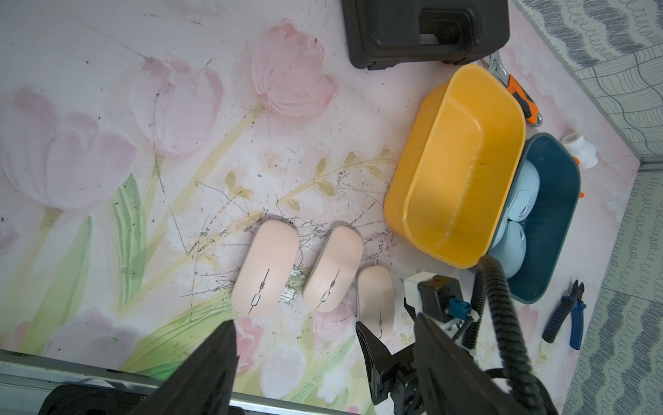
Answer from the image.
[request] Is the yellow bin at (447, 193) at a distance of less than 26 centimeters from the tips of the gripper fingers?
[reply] no
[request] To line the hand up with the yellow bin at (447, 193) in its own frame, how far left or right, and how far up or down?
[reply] right by 19.9 centimeters, down by 7.3 centimeters
